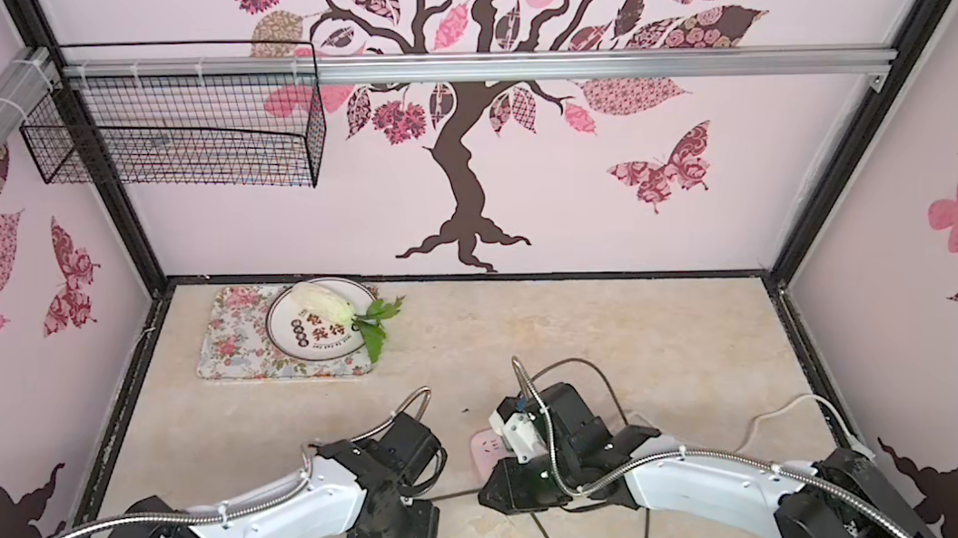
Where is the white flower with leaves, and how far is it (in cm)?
(330, 299), 112.6 cm
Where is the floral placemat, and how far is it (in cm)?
(236, 344), 113.3 cm
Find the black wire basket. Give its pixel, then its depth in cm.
(176, 104), 94.9 cm
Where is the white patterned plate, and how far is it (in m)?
(313, 319), 1.158 m
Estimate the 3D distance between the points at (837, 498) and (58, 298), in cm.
100.5
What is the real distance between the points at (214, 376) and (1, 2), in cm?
57.9
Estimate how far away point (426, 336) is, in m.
1.151
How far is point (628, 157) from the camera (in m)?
1.108
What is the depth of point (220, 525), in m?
0.494
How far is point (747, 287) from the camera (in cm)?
122.8
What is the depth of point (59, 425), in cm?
90.7
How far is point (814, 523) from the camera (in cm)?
47.5
